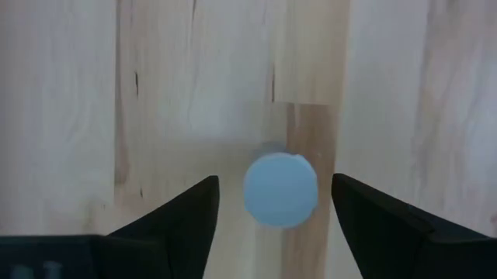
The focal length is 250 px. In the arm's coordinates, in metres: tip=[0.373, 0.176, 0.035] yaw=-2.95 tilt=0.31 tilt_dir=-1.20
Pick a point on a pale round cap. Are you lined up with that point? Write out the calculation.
Pale round cap: at (279, 190)
Spot straight below the gripper: (274, 185)
Error right in the picture ~ 0.001 m
Error up in the picture ~ 0.003 m
Picture right, in the arm's axes = (cos(yaw), sin(yaw)) = (cos(-2.95), sin(-2.95)) = (-0.982, -0.190)
Picture up, in the arm's axes = (-sin(yaw), cos(yaw)) = (0.190, -0.982)
Move = error right * picture right + error up * picture up = 0.001 * (-0.982, -0.190) + 0.003 * (0.190, -0.982) = (0.000, -0.003) m
New position = tip + move = (0.373, 0.176) + (0.000, -0.003) = (0.373, 0.173) m
Distance to move = sqrt(0.000**2 + (-0.003)**2) = 0.003 m
Lined up (within 0.02 m)? 0.003 < 0.02, so yes
